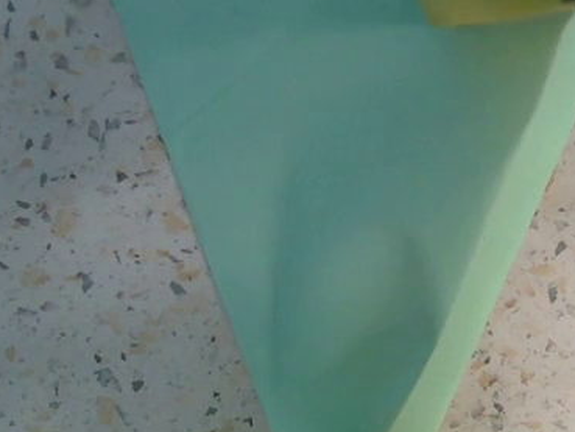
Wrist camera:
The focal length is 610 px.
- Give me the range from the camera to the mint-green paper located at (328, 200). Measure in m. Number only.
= 0.112
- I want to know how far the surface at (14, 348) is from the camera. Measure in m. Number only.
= 0.116
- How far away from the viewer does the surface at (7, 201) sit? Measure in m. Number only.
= 0.119
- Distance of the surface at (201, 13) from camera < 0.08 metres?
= No
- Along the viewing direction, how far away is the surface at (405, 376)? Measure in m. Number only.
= 0.107
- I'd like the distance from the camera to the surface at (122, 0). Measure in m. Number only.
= 0.119
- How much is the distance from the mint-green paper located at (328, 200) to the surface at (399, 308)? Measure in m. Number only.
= 0.024
